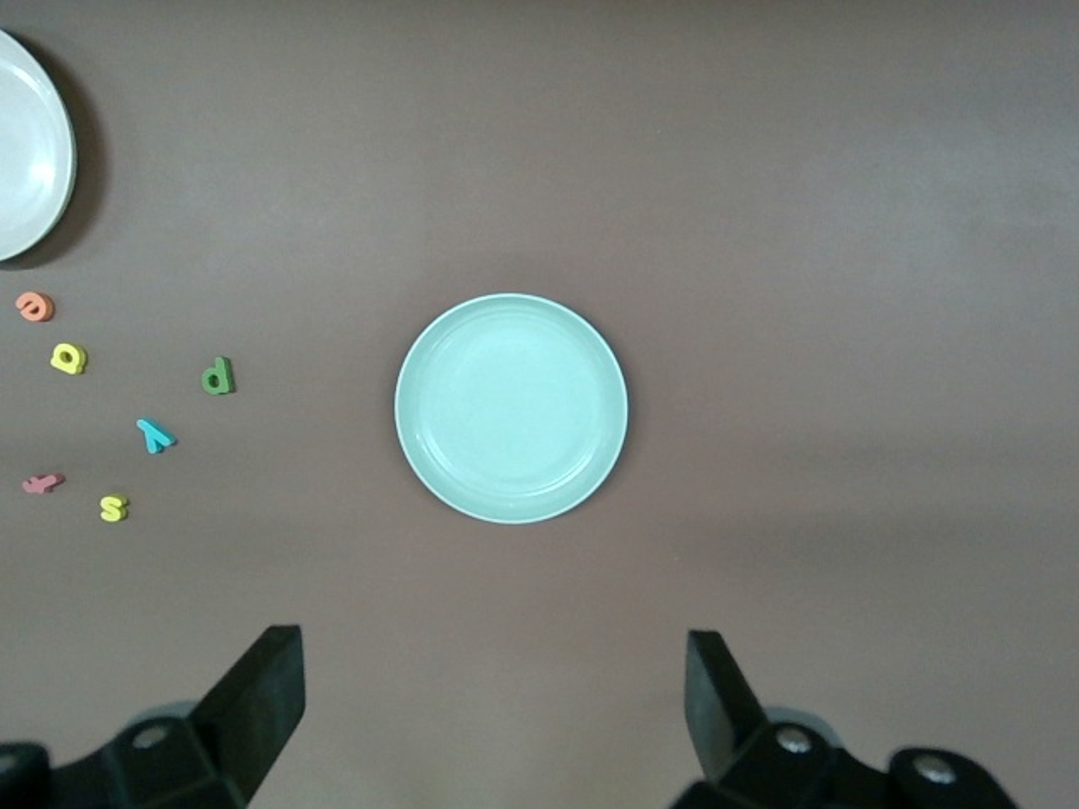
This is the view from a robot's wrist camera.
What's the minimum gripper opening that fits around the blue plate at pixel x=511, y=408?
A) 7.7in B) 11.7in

A

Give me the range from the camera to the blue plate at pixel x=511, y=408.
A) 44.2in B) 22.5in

B

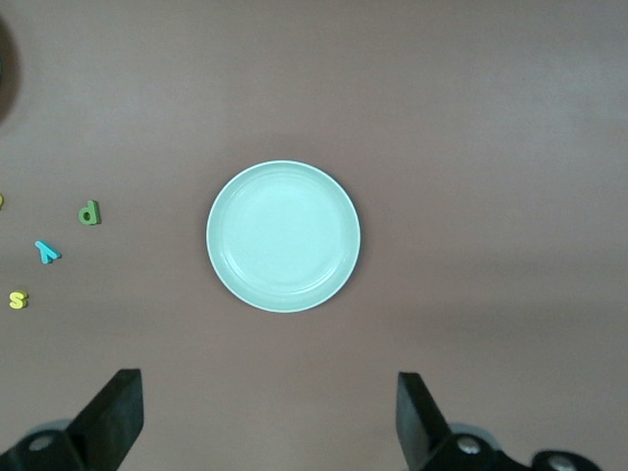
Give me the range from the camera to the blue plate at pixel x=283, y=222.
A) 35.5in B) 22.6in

B

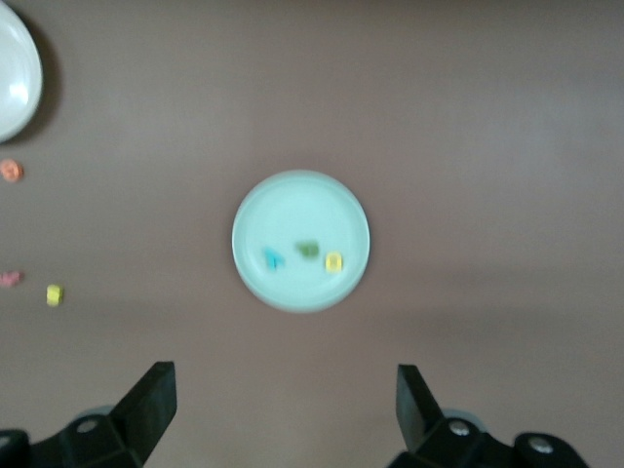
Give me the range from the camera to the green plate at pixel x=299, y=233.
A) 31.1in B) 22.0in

B

